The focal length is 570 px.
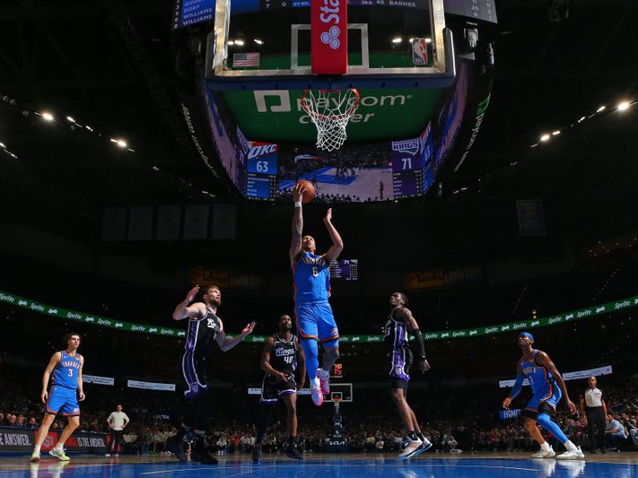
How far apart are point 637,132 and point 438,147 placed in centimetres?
1169

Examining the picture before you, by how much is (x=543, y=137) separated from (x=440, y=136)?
22.4 ft

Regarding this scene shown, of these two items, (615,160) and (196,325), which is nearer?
(196,325)

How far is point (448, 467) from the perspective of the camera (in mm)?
5829

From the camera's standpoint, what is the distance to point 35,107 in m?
15.8

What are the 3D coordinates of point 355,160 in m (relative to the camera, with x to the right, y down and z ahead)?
(0.90, -1.94, 14.05)

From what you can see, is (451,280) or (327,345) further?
(451,280)

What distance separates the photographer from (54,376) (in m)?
8.63

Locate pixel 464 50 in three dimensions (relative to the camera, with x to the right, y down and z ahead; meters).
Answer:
(2.23, -2.89, 8.77)

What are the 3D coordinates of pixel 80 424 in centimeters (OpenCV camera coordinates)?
(-831, 647, 2008)

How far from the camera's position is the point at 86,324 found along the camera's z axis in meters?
29.3

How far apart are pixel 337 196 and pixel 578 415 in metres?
13.9

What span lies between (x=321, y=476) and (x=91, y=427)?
1843 cm

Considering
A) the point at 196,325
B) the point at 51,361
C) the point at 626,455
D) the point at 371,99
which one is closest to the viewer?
the point at 196,325

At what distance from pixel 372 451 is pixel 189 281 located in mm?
13903

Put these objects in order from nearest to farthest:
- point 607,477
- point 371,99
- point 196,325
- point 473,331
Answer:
point 607,477
point 196,325
point 371,99
point 473,331

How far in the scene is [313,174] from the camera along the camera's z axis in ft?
45.5

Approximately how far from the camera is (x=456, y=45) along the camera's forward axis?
29.3 ft

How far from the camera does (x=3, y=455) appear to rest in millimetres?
12968

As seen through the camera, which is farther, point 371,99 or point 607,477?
point 371,99

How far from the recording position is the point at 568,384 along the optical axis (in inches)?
1124

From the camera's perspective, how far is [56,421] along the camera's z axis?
20.4 meters

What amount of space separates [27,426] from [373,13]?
1509 cm
